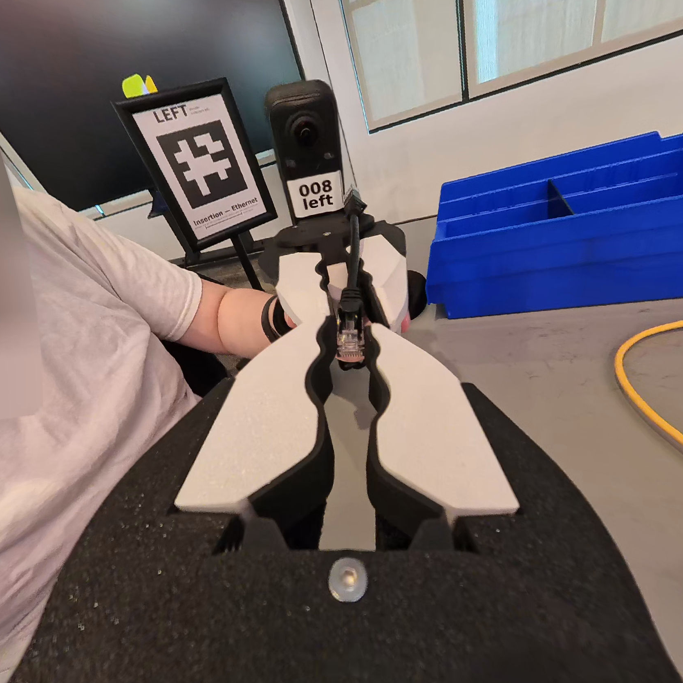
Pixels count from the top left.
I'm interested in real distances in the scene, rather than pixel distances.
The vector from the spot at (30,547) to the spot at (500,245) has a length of 0.471 metres.
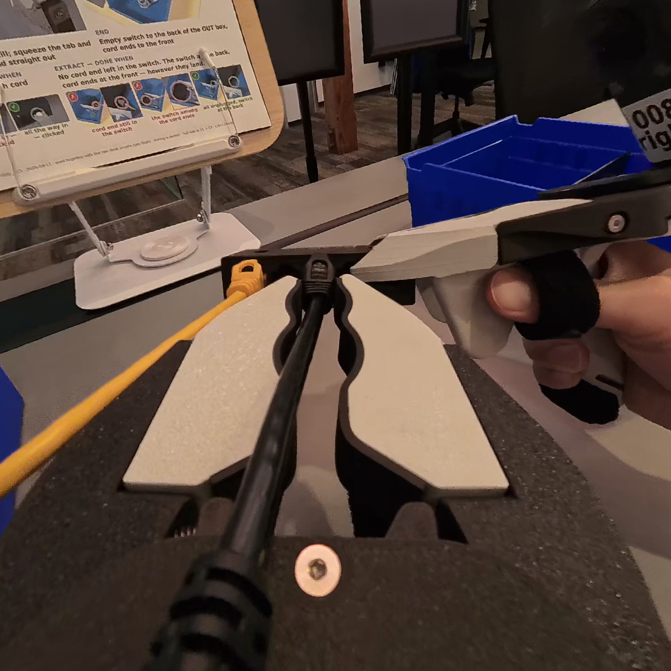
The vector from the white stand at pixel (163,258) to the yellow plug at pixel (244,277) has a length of 0.390 metres.
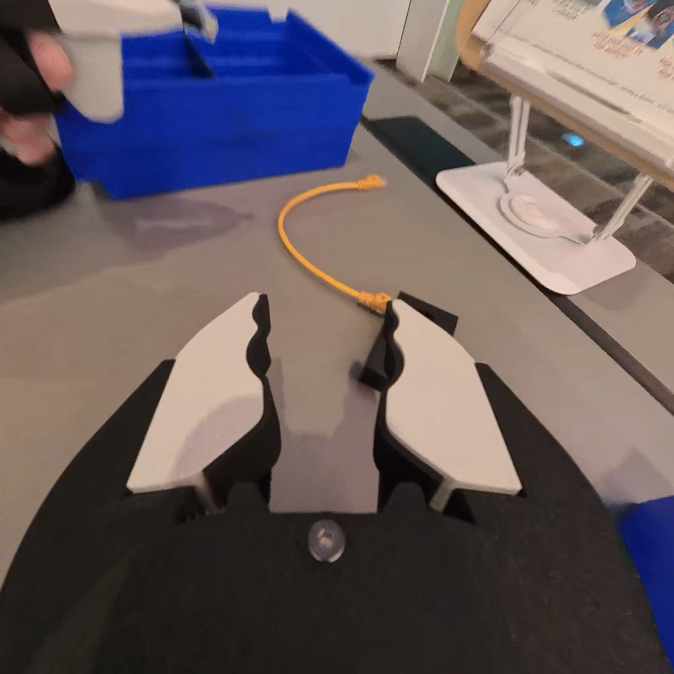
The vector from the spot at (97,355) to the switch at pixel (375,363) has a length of 0.195 metres.
